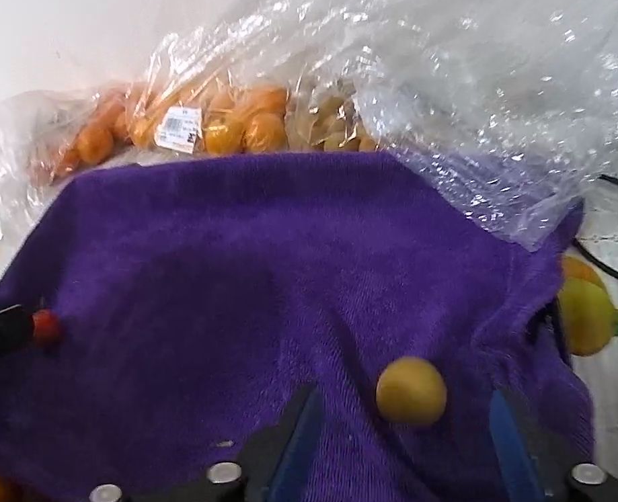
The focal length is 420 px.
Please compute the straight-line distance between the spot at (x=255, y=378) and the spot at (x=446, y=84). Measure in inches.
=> around 7.6 in
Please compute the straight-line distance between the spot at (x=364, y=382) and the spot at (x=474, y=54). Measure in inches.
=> around 7.5 in
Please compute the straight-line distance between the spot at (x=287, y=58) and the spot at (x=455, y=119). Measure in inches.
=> around 6.6 in
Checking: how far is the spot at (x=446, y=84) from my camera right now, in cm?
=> around 22.4 cm
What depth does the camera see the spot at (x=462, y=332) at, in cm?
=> around 17.1 cm
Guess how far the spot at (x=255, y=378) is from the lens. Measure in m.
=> around 0.181 m
